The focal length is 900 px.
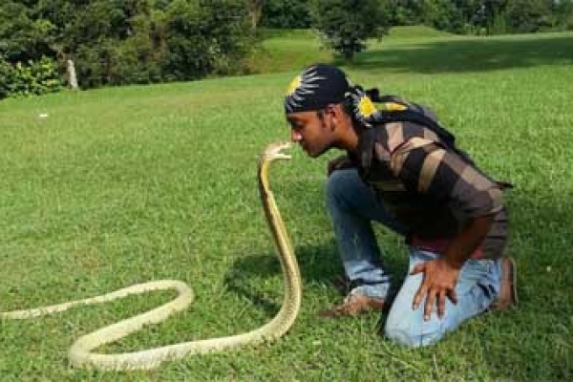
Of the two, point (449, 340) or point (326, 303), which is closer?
point (449, 340)

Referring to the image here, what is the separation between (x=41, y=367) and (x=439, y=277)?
5.07 feet

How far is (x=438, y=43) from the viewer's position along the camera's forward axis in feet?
119

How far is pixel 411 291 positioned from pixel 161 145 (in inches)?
263

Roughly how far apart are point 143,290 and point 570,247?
2.04m

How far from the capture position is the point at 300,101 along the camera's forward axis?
314 centimetres

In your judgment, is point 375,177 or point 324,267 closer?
point 375,177

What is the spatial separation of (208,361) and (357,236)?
0.88m

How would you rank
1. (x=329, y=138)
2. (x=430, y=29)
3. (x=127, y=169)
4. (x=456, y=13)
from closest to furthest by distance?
(x=329, y=138), (x=127, y=169), (x=430, y=29), (x=456, y=13)

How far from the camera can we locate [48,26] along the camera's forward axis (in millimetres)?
24438

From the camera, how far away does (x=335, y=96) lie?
10.3 ft

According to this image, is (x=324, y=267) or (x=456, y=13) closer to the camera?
(x=324, y=267)

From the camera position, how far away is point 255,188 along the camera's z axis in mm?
6613

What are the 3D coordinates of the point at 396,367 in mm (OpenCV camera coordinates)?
(377, 602, 3092)

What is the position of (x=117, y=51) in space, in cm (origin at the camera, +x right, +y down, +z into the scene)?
(-477, -396, 2561)

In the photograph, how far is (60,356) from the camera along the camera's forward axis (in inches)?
140

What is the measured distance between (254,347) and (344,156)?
40.8 inches

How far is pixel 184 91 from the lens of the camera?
64.7 feet

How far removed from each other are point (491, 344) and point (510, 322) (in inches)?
9.1

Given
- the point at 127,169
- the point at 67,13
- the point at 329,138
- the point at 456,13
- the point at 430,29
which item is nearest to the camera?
the point at 329,138

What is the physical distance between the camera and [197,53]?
87.4 feet

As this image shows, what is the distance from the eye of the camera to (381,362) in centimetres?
314

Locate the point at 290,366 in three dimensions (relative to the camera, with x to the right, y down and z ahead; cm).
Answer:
(2, 62, 322)
